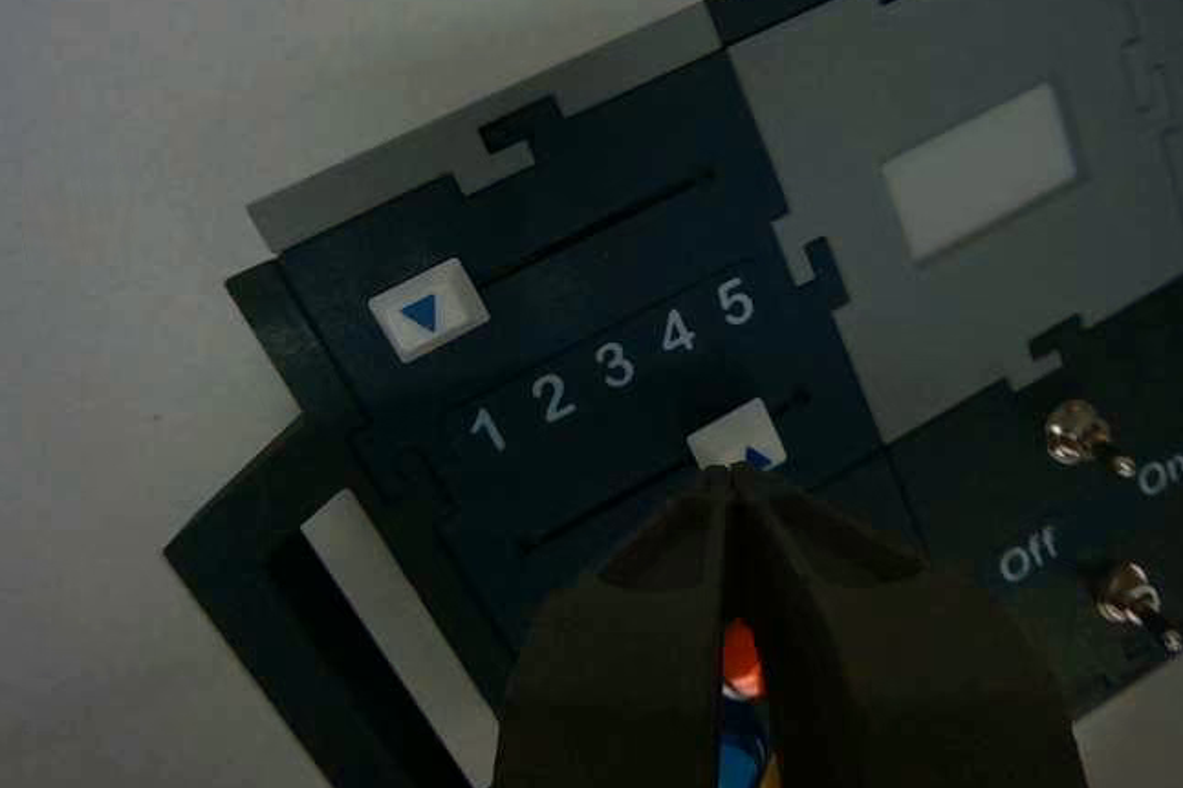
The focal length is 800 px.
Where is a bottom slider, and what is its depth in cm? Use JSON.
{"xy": [738, 437], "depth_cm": 17.7}
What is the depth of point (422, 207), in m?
0.156
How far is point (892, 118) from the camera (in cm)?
18.0
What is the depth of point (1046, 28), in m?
0.186
